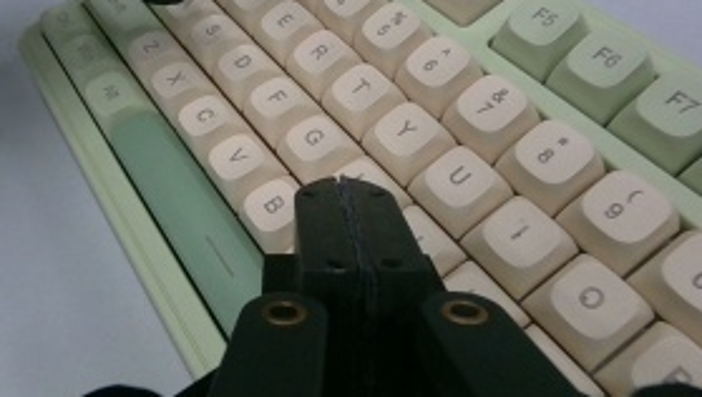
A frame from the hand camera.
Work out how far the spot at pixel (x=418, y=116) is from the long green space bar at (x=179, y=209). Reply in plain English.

Estimated: 0.066 m.

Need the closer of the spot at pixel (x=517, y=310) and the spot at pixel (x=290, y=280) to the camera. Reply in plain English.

Closer: the spot at pixel (x=290, y=280)

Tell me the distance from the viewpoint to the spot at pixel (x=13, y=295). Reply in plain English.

Approximately 0.161 m.

